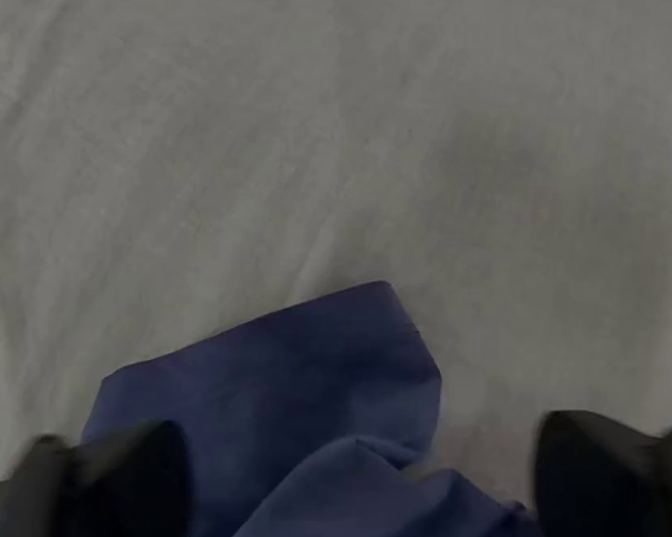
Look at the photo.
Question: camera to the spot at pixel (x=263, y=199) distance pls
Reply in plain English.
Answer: Looks like 177 millimetres.

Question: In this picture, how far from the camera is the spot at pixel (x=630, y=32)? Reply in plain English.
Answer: About 193 millimetres from the camera.

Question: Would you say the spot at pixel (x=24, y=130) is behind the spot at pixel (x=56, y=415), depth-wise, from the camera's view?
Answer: Yes.

